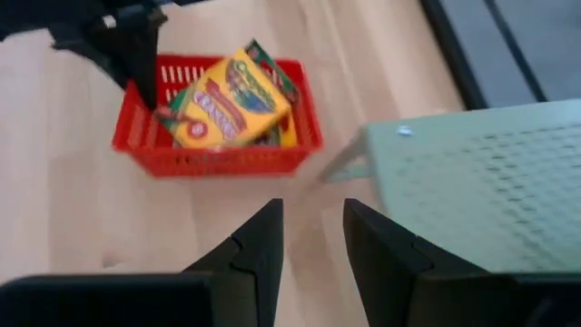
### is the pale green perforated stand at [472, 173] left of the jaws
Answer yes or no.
No.

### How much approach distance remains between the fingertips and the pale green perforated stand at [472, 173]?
About 3.7 inches.

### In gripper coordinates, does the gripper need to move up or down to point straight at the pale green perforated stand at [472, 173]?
Down.

